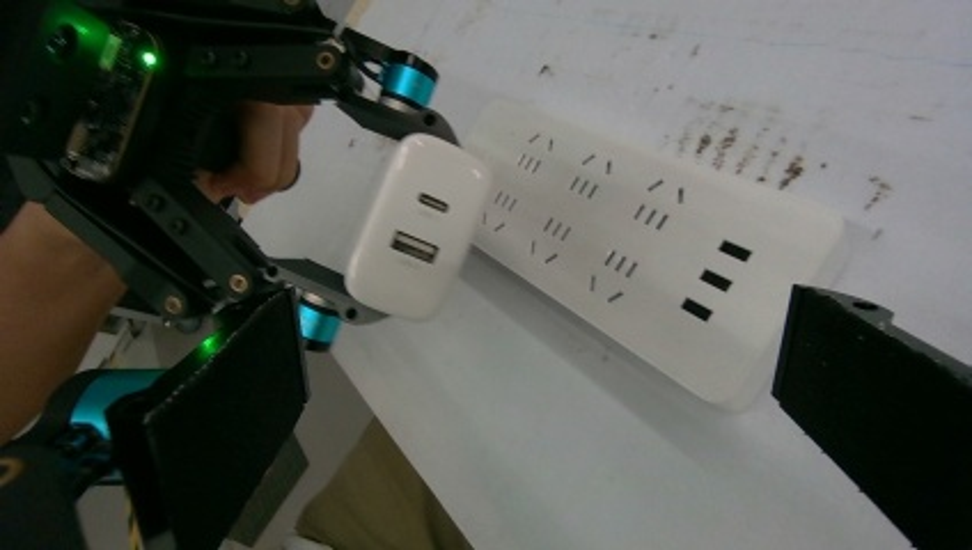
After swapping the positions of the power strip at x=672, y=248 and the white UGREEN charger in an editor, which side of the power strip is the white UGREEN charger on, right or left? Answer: right
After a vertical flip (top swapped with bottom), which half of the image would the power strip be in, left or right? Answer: right
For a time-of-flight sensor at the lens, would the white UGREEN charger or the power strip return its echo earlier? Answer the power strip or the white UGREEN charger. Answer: the white UGREEN charger
